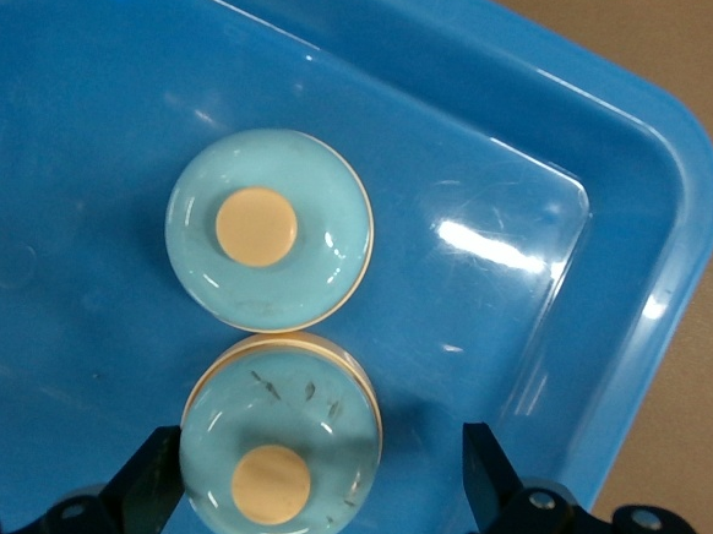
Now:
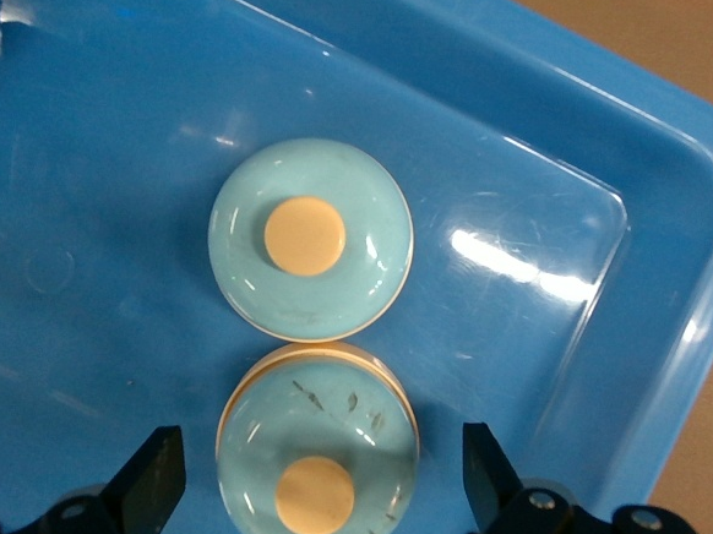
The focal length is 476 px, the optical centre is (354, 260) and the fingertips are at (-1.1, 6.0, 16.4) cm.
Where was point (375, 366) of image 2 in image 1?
[338, 356]
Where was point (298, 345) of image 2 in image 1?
[260, 336]
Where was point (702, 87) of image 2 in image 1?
[665, 76]
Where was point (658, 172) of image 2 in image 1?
[618, 161]
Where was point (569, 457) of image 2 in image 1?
[530, 441]
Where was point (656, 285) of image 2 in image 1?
[615, 271]
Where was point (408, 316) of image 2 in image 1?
[372, 305]
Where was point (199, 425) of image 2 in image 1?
[166, 416]
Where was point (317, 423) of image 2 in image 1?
[274, 412]
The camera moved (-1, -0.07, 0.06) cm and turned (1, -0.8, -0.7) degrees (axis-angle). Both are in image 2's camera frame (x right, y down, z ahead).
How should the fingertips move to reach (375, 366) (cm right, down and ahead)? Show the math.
Match in image 1: (338, 356)
Lens distortion: small
Corrected for the turn = (338, 356) rotated by (-1, 0.8, 0.7) degrees = (343, 364)
Parallax in x = 343 - 375 = -32 px
Pixels from centre = 343 - 354 = -11 px
Depth = (focal length * move right - pixels from centre * move ahead) / parallax = (476 * (-1) - (-11) * 0.06) / (-32) = (-476 - (-0.66)) / (-32) = -475.34 / (-32) = 14.9 cm
Right of the camera = (x - centre x) * depth / focal length = (375 - 354) * 14.9 / 476 = 0.7 cm
Down from the camera = (y - centre y) * depth / focal length = (366 - 260) * 14.9 / 476 = 3.3 cm
Offset = (right, down, depth) - fingertips = (0.7, 3.3, 14.9) - (-1.1, 6.0, 16.4) = (1.8, -2.7, -1.5) cm
Is that point where the fingertips would close? no
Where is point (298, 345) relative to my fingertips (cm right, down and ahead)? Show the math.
Match in image 1: (260, 336)
Lens distortion: small
Corrected for the turn = (260, 336) rotated by (-1, 0.8, 0.7) degrees = (266, 343)
Parallax in x = 266 - 298 = -32 px
Pixels from centre = 266 - 354 = -88 px
Depth = (focal length * move right - pixels from centre * move ahead) / parallax = (476 * (-1) - (-88) * 0.06) / (-32) = (-476 - (-5.28)) / (-32) = -470.72 / (-32) = 14.7 cm
Right of the camera = (x - centre x) * depth / focal length = (298 - 354) * 14.7 / 476 = -1.7 cm
Down from the camera = (y - centre y) * depth / focal length = (345 - 260) * 14.7 / 476 = 2.6 cm
Offset = (right, down, depth) - fingertips = (-1.7, 2.6, 14.7) - (-1.1, 6.0, 16.4) = (-0.6, -3.4, -1.7) cm
Is that point where the fingertips would close? no
